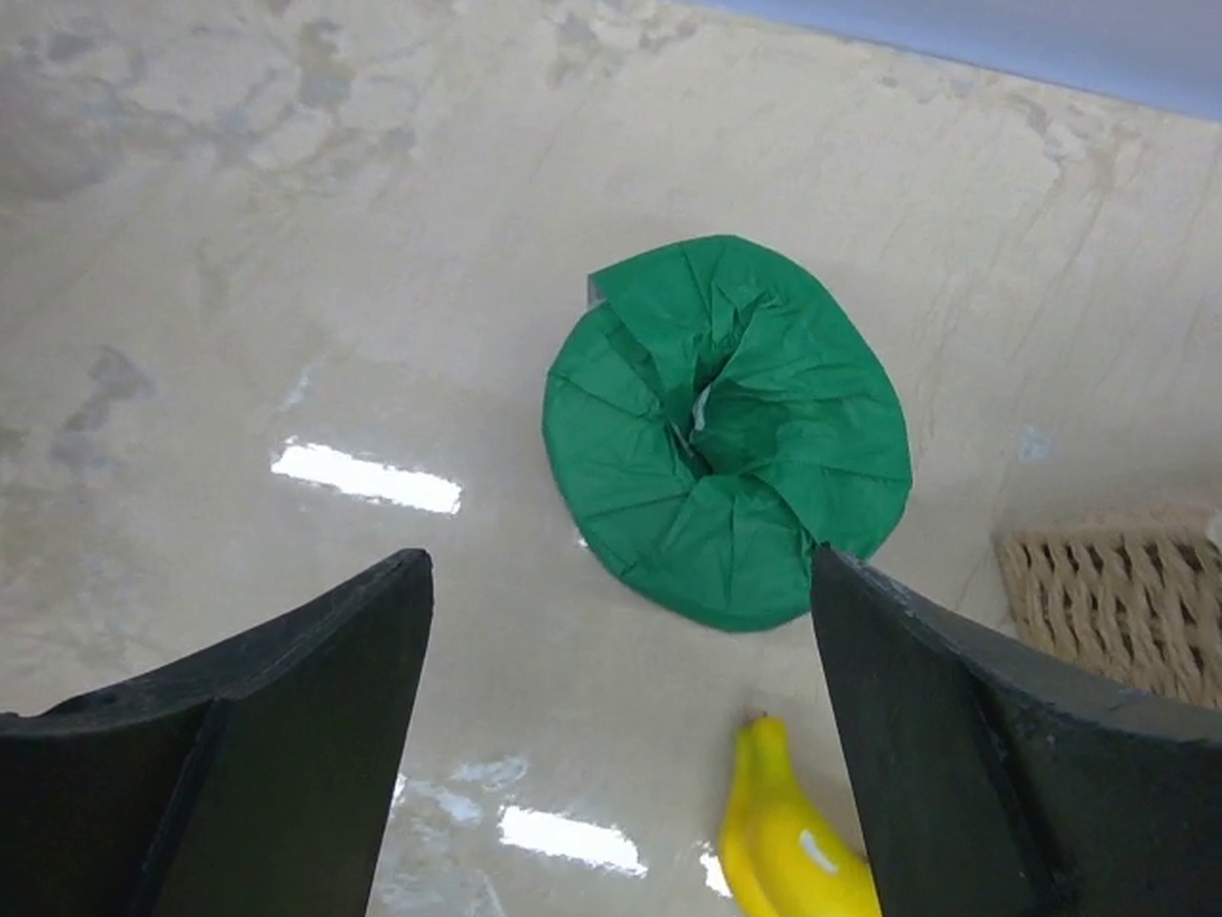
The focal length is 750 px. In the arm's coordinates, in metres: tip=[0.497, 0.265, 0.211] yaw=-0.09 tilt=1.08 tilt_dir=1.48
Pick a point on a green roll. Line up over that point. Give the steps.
Green roll: pixel (722, 419)
Going straight down, the gripper lands at: (621, 581)
Gap right in the picture ≈ 0.031 m
Gap up in the picture ≈ 0.049 m
Picture right, in the arm's axes = (cos(yaw), sin(yaw)) = (cos(-0.09), sin(-0.09)) = (0.996, -0.090)
Picture up, in the arm's axes = (-sin(yaw), cos(yaw)) = (0.090, 0.996)
Move = gap right × picture right + gap up × picture up = 0.031 × (0.996, -0.090) + 0.049 × (0.090, 0.996) = (0.035, 0.046) m
Target = tip + move = (0.497, 0.265) + (0.035, 0.046) = (0.532, 0.311) m
Distance to move = √(0.035² + 0.046²) = 0.058 m
Already lined up (within 0.02 m)? 0.058 ≥ 0.02, so no
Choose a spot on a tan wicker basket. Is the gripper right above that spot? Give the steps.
Tan wicker basket: pixel (1117, 597)
Going straight down, the gripper lands at: (621, 581)
Gap right in the picture ≈ 0.172 m
Gap up in the picture ≈ -0.005 m
Picture right, in the arm's axes = (cos(yaw), sin(yaw)) = (cos(-0.09), sin(-0.09)) = (0.996, -0.090)
Picture up, in the arm's axes = (-sin(yaw), cos(yaw)) = (0.090, 0.996)
Move = gap right × picture right + gap up × picture up = 0.172 × (0.996, -0.090) + (-0.005) × (0.090, 0.996) = (0.171, -0.020) m
Target = tip + move = (0.497, 0.265) + (0.171, -0.020) = (0.668, 0.245) m
Distance to move = √(0.171² + (-0.020)²) = 0.172 m
Lined up (within 0.02 m)? 0.172 ≥ 0.02, so no
